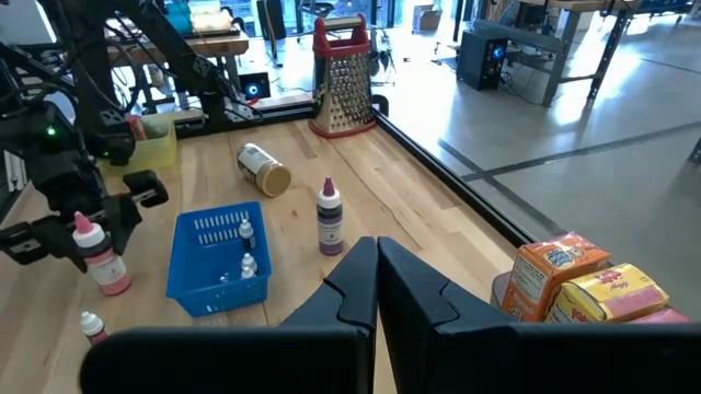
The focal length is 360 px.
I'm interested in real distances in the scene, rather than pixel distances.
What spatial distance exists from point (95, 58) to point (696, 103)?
173.36 inches

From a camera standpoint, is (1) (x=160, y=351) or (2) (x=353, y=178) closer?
(1) (x=160, y=351)

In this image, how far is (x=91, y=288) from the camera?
45.6 centimetres

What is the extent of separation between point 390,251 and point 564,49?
3.582 metres

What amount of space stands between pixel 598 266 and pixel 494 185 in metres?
1.937

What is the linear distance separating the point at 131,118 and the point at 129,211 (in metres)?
0.320

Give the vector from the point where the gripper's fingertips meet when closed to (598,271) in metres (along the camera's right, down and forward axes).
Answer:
(0.225, 0.055, 0.223)

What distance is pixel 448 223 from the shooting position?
56.0cm

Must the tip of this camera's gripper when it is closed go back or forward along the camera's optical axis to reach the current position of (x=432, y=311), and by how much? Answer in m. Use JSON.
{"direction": "back", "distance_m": 0.047}

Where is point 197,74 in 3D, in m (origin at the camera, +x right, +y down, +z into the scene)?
(-0.308, -0.244, 0.725)

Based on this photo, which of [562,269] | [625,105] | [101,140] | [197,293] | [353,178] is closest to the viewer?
[562,269]

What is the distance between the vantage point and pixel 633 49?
14.711 ft

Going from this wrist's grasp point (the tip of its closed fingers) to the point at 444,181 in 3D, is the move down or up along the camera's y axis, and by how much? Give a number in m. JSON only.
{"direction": "up", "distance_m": 0.043}

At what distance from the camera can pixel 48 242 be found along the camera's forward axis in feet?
1.394

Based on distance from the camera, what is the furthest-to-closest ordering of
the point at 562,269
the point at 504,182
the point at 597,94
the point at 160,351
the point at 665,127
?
the point at 597,94
the point at 665,127
the point at 504,182
the point at 562,269
the point at 160,351

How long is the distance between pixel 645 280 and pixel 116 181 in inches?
31.04

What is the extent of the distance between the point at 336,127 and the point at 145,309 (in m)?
0.539

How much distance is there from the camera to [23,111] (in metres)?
0.453

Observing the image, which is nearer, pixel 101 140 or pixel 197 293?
pixel 197 293

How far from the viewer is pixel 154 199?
506 mm

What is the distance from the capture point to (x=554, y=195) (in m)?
2.073

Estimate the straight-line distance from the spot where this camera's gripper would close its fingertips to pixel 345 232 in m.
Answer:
0.438

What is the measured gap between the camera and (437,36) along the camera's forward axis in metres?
4.947

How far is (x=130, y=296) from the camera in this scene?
0.446 meters

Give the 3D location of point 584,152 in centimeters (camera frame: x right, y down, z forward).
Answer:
(166.1, -29.3, 248.7)

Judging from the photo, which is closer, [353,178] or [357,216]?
[357,216]

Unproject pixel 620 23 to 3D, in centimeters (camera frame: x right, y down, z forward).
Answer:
(231.8, -145.4, 300.2)
